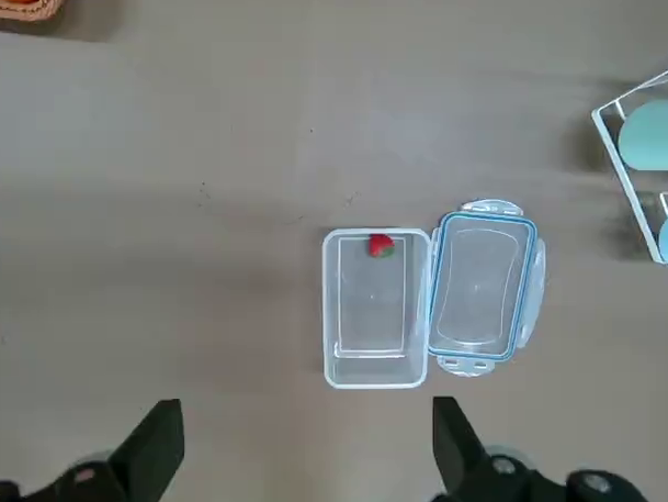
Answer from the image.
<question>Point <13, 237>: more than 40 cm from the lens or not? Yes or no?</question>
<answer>Yes</answer>
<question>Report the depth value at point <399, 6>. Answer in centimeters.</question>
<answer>50.9 cm</answer>
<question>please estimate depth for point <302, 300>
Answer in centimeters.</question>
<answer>58.0 cm</answer>
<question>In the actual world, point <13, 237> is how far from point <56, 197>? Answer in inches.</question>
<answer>3.3 in</answer>
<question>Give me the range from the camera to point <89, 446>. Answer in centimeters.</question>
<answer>62.3 cm</answer>
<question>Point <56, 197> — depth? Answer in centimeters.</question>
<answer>55.4 cm</answer>
